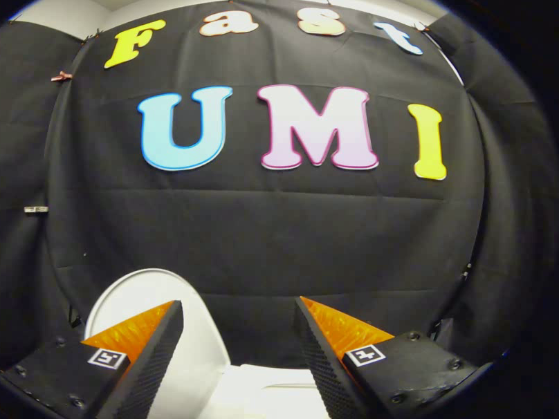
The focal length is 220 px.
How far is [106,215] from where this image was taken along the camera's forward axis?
697 mm

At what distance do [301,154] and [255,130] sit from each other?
6.65 inches

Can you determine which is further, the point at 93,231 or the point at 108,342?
the point at 93,231

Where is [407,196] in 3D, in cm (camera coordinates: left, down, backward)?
(-45.4, -5.1, -68.3)

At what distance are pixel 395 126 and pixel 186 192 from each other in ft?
2.531

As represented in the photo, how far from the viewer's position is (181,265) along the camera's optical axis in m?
0.723

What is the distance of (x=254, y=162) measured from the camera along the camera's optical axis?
673 mm

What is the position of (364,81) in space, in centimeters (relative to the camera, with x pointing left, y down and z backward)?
(-33.3, -51.4, -63.1)

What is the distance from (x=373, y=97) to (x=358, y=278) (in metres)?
0.729

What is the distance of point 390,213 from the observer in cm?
69.2

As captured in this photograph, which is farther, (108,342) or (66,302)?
(66,302)

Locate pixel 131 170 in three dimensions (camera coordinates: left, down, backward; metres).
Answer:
(0.530, -0.166, -0.671)

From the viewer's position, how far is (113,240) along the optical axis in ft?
2.350

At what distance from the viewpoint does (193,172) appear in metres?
0.678

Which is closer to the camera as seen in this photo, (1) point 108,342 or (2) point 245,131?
(1) point 108,342

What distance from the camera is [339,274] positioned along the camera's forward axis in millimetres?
720

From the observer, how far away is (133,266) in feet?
2.396

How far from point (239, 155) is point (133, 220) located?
1.575ft

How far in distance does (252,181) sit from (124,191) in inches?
19.32

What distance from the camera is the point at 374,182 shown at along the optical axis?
679 millimetres

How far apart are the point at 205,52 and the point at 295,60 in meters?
0.346
